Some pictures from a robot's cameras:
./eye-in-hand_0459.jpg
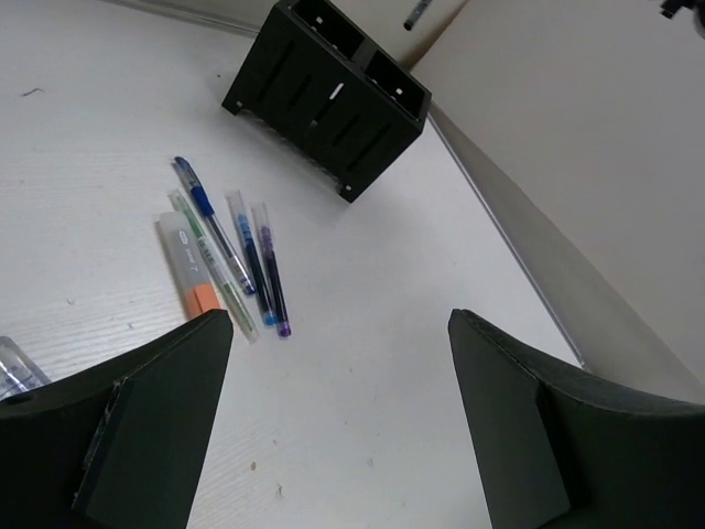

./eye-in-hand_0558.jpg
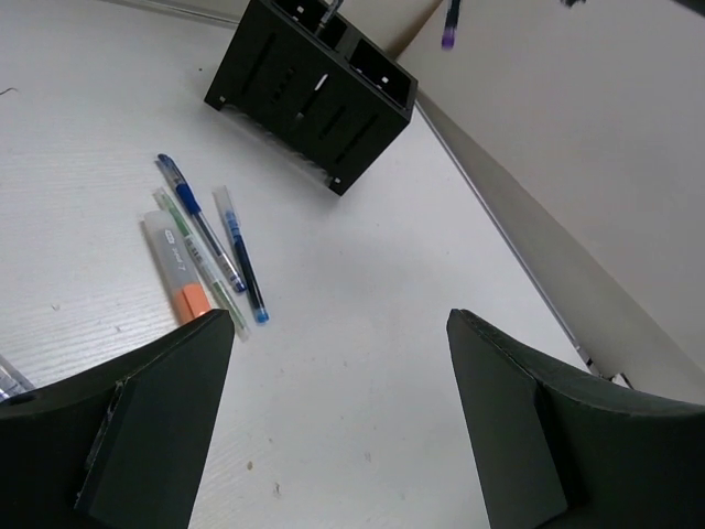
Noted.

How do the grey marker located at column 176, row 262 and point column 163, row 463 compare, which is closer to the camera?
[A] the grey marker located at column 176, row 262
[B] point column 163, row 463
[B] point column 163, row 463
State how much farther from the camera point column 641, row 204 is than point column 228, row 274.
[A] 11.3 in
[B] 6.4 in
[A] 11.3 in
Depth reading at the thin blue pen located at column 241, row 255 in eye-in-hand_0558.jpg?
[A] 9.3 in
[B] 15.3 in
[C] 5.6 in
[B] 15.3 in
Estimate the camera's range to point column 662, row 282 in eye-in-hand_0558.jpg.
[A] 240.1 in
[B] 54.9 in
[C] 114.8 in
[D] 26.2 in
[D] 26.2 in
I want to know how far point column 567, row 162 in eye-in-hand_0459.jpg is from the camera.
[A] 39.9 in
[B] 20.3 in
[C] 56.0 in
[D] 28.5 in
[D] 28.5 in
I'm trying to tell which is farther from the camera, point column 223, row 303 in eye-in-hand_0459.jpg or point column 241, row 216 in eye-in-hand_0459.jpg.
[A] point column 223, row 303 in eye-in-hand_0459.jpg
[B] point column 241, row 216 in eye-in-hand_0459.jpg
[B] point column 241, row 216 in eye-in-hand_0459.jpg
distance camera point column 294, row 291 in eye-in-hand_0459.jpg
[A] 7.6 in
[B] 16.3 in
[B] 16.3 in
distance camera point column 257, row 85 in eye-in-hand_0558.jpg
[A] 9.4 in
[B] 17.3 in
[B] 17.3 in
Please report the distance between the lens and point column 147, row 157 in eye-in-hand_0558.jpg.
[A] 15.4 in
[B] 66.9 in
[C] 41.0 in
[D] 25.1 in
[A] 15.4 in
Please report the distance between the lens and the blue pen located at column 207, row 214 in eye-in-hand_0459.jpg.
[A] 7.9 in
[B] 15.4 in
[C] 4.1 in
[B] 15.4 in
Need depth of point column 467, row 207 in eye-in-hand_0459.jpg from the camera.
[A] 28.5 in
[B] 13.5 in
[A] 28.5 in
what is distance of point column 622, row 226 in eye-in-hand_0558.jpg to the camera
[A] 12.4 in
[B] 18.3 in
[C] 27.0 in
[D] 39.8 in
[C] 27.0 in
